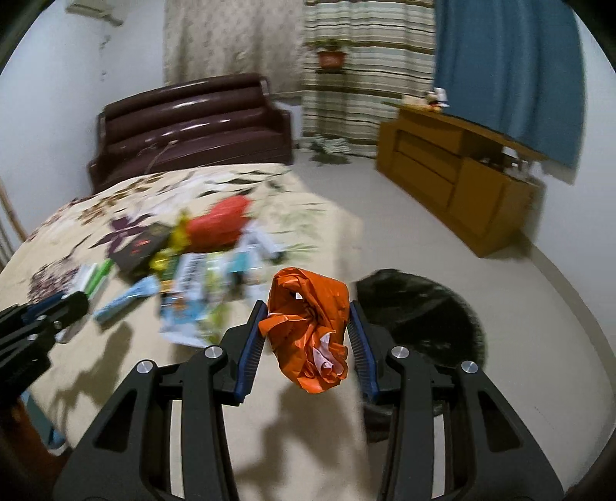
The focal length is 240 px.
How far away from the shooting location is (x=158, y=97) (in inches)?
64.82

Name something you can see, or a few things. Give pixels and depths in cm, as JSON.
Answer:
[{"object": "black-lined bin", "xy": [424, 308], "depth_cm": 36.6}, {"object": "crumpled orange plastic bag", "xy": [308, 328], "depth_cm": 9.8}]

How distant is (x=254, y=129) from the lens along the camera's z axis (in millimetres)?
2095

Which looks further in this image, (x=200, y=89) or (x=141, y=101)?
(x=200, y=89)

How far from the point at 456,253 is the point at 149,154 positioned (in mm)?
2475

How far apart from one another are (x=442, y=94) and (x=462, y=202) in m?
0.875

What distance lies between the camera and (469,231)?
46.35 inches

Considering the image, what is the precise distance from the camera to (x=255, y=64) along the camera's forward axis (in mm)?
1989

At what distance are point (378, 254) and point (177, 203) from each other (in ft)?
3.323

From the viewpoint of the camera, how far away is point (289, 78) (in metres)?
2.152

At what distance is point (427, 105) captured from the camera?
4.496 feet

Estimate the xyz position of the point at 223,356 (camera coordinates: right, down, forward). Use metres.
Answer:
(-0.029, 0.037, 0.072)

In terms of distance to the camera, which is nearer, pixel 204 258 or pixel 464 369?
pixel 464 369

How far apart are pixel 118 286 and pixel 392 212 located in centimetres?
154.2

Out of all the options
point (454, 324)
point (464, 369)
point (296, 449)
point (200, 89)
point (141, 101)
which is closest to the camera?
point (464, 369)

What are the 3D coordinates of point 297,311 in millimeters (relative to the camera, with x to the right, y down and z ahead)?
(-5, 28, 105)

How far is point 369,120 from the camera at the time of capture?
212.5cm

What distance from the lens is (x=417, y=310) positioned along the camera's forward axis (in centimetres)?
37.1
